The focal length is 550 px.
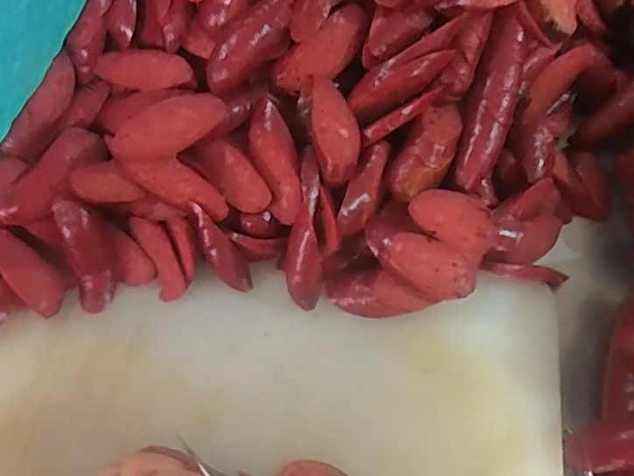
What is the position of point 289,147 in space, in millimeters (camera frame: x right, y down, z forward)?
(-20, -67, 404)

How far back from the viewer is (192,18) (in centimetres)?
41.0

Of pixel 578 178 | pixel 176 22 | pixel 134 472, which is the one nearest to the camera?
pixel 134 472

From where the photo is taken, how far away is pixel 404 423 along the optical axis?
1.242ft

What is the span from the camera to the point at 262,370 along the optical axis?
39.8cm

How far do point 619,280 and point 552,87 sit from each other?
18.6cm

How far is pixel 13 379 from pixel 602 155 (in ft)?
1.78

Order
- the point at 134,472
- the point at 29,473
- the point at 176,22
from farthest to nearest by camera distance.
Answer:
the point at 176,22 → the point at 29,473 → the point at 134,472

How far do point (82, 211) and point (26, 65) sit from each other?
4.19 inches

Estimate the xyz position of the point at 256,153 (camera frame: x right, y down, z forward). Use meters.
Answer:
(-0.045, -0.062, 0.406)

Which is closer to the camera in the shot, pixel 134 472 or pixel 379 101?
pixel 134 472

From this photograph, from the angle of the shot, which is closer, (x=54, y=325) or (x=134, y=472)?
(x=134, y=472)

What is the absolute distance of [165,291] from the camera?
0.42 meters

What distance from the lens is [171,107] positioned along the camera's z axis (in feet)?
1.29

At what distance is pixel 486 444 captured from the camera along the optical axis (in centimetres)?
36.8

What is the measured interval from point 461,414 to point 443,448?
0.03m

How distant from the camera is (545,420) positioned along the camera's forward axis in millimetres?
378

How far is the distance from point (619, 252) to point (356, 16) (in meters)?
0.32

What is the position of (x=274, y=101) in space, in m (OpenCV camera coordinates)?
(-0.032, -0.101, 0.409)

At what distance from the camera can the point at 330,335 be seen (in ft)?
1.35

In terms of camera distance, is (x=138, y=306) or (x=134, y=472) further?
(x=138, y=306)

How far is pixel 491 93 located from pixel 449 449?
26.4 centimetres

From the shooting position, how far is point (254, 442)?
0.37 m
